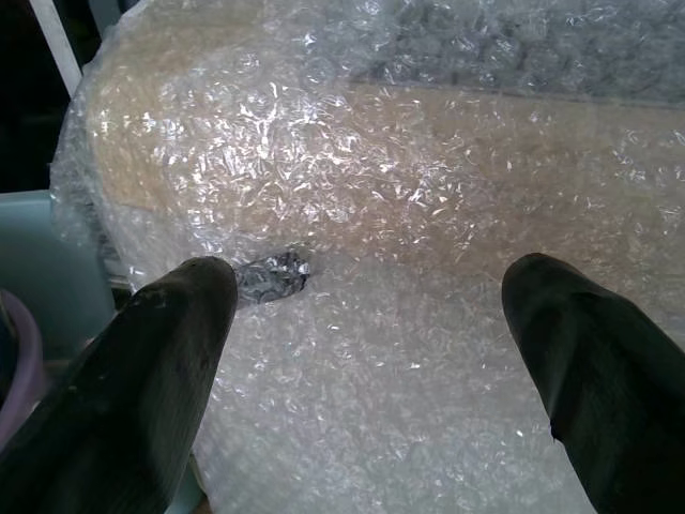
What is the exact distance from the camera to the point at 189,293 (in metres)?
0.078

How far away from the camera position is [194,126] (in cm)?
14.7

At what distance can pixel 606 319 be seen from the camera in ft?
0.224

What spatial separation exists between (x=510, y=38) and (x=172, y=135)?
112mm

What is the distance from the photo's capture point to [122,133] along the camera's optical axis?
0.161 metres

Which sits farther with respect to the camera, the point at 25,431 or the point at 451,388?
the point at 451,388

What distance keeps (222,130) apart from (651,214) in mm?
129

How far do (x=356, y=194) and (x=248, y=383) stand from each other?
10.1 centimetres

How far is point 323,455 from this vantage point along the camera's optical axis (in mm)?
190

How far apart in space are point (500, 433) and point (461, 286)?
0.194 ft

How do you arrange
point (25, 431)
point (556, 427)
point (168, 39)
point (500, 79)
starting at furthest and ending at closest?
point (168, 39) → point (500, 79) → point (556, 427) → point (25, 431)

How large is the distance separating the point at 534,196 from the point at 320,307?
0.080 meters

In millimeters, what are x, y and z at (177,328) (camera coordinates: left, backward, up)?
(27, -70, -11)

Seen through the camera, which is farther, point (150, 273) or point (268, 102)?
point (150, 273)

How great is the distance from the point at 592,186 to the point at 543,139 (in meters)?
0.018

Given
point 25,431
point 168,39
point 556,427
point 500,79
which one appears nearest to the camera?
point 25,431

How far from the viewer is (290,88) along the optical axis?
0.133 meters

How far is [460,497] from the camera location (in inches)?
6.70

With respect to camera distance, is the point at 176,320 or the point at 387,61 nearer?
the point at 176,320

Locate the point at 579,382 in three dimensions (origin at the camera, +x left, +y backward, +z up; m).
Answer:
(-0.039, -0.072, -0.021)

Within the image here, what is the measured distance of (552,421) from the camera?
0.083m

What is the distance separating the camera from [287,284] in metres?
0.157

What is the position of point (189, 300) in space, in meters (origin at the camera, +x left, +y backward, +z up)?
(0.027, -0.077, -0.008)
